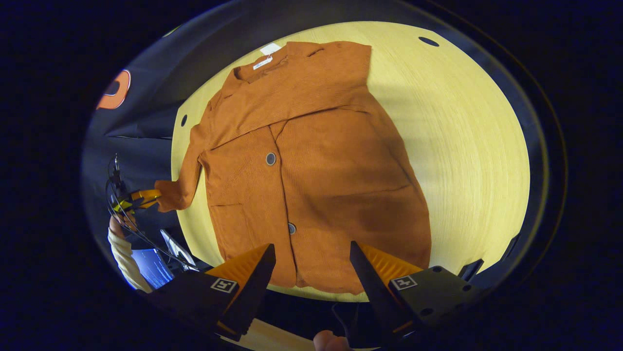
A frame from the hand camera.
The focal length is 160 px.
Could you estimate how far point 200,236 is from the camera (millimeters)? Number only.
403
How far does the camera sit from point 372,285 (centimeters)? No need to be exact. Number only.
8
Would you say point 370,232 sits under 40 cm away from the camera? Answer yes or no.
yes
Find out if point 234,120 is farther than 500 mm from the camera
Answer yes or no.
no
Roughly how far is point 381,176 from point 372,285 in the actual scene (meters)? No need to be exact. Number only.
0.15
